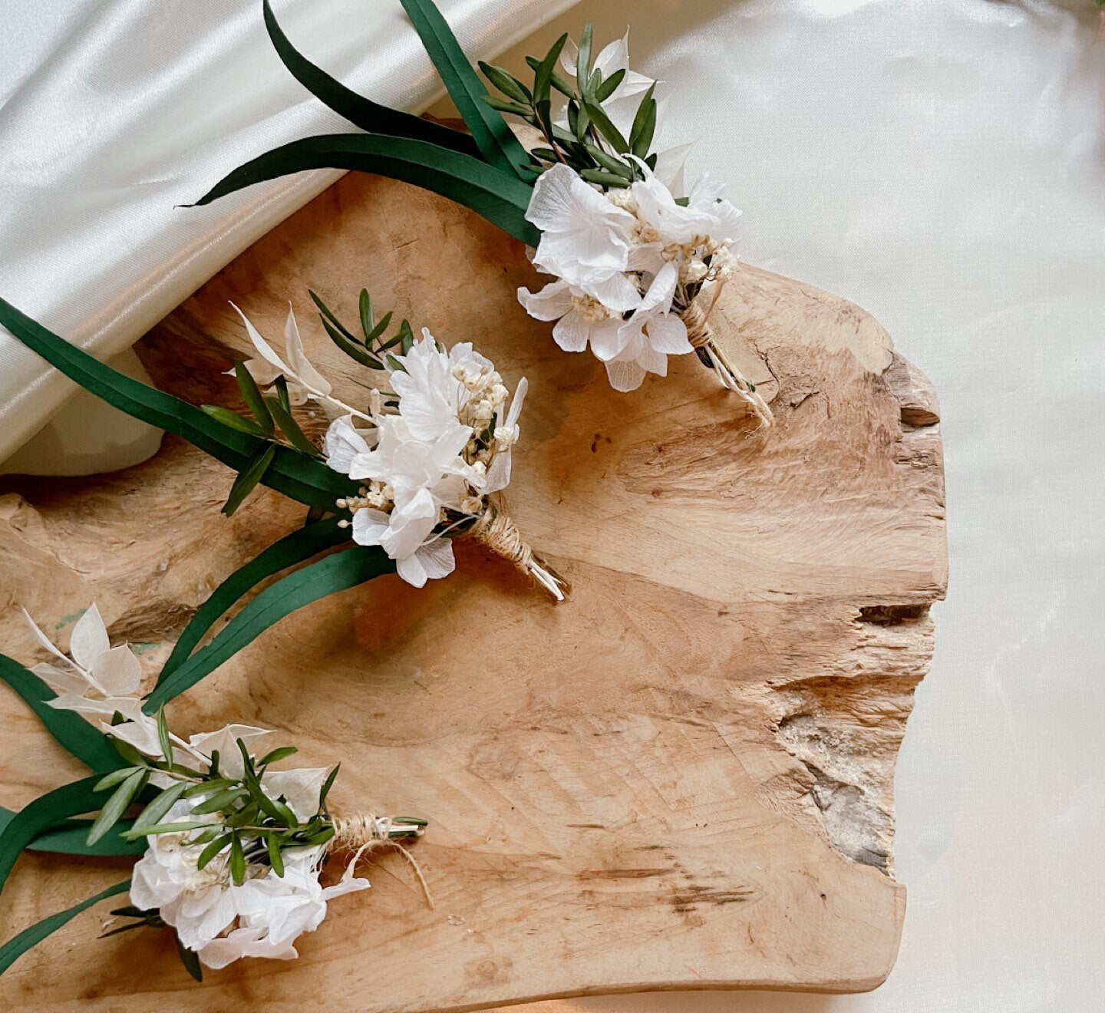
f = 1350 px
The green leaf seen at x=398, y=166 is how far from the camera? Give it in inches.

14.7 inches

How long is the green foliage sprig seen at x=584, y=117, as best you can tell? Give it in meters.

0.055 meters

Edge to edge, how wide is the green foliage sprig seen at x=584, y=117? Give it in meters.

0.035 meters

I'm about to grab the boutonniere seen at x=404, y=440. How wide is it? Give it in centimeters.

5.8 centimeters

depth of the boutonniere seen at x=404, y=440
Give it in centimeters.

34.9 centimeters

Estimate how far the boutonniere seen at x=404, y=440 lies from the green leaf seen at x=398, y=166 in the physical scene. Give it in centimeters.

8.1 centimeters

